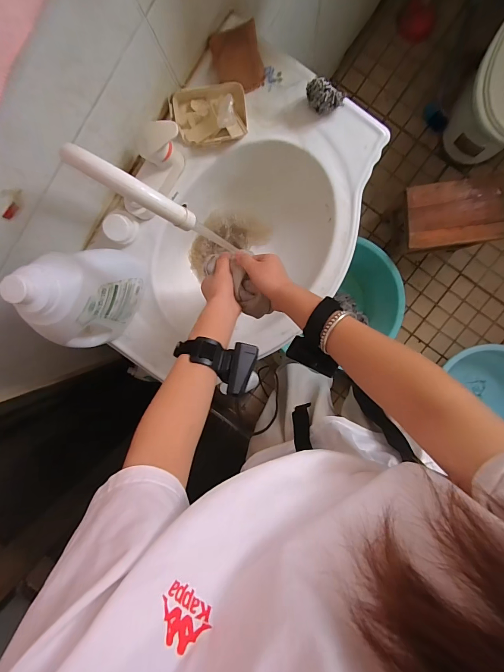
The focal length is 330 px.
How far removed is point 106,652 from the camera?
0.588ft

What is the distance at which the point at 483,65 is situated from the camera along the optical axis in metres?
0.877

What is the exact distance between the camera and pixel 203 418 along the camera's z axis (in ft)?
1.283

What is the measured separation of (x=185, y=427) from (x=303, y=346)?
0.175 metres

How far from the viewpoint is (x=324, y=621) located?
176mm

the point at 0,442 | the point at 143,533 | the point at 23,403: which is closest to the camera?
the point at 143,533

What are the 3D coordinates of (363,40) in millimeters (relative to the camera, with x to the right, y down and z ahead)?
(415, -1099, 1217)

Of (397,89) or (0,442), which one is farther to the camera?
(397,89)

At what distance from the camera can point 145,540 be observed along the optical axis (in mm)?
239

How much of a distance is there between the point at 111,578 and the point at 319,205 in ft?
1.972

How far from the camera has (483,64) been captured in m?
0.874

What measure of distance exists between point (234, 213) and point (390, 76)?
0.995 meters

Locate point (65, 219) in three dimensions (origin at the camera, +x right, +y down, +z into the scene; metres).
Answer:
(-0.331, -0.207, 0.581)

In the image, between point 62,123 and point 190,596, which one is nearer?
point 190,596

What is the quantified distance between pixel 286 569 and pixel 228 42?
72.6 centimetres

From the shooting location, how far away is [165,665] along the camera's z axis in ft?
0.623

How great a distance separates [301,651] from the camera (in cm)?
16.5

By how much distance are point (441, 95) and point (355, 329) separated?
1.352 m

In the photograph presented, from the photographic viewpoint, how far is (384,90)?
3.947ft

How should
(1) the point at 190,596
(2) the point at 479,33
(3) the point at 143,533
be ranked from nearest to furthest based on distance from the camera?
1. (1) the point at 190,596
2. (3) the point at 143,533
3. (2) the point at 479,33

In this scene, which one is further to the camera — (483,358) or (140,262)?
(483,358)

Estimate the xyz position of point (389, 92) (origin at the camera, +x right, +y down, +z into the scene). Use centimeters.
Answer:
(50.4, -89.7, 120.2)

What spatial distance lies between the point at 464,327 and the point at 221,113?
1219 millimetres
